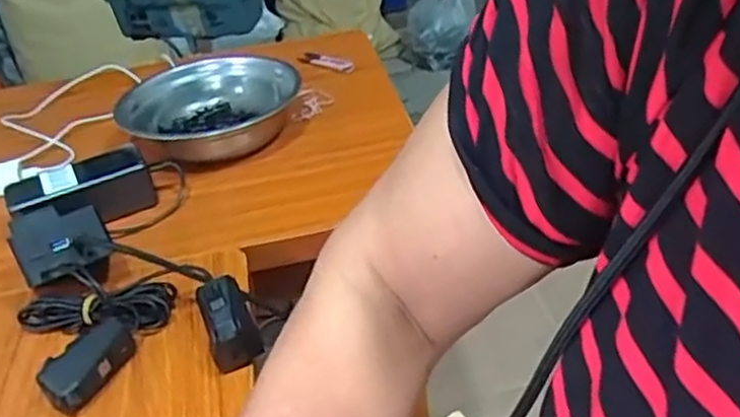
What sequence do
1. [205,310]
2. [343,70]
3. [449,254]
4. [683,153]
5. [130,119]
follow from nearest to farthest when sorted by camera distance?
[683,153] → [449,254] → [205,310] → [130,119] → [343,70]

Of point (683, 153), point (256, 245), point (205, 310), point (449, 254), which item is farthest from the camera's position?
point (256, 245)

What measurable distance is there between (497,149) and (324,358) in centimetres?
12.9

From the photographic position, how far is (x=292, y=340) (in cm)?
33.0

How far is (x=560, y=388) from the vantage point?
0.828ft

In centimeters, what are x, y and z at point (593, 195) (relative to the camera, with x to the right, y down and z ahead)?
(7.7, -0.5, 24.4)

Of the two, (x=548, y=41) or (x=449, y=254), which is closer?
(x=548, y=41)

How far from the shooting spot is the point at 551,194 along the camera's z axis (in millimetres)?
251

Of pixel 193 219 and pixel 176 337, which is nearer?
pixel 176 337

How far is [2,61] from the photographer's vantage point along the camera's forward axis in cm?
250.3

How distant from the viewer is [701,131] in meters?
0.20

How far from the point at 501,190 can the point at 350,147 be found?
515mm

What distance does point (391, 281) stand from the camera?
12.61 inches

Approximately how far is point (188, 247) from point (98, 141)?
1.065 feet

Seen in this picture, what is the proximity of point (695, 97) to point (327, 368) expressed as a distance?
7.61 inches

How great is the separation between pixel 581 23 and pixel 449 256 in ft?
0.36

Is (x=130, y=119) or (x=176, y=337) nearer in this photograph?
(x=176, y=337)

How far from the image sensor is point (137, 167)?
2.263 ft

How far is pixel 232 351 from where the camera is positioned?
500 millimetres

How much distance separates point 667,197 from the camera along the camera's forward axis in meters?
0.21

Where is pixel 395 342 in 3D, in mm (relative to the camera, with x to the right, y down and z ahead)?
(12, 63, 330)

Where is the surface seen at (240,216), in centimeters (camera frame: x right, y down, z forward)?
(-12.4, 0.8, 67.7)

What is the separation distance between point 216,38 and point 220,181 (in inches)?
22.19
